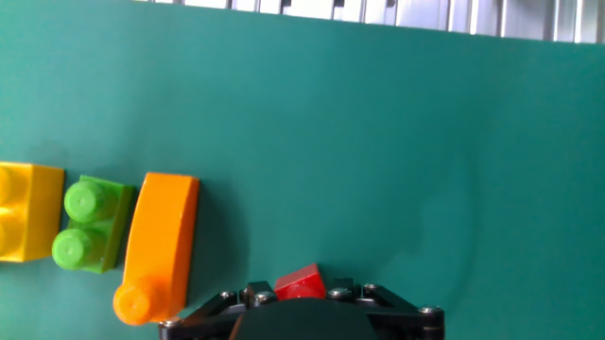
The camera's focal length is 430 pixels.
Input: What's the range from the camera to the green block (centimetres)?
Output: As far as I can tell, the green block is 27.5 centimeters from the camera.
Input: What does the green block measure lengthwise (centimetres)?
Output: The longest measurement of the green block is around 5.9 centimeters.
Input: Estimate the real-world distance between the green block at pixel column 97, row 197 and the yellow brick at pixel column 30, row 182. Measure in centimetres.
Output: The yellow brick at pixel column 30, row 182 lies at a distance from the green block at pixel column 97, row 197 of about 4.5 centimeters.
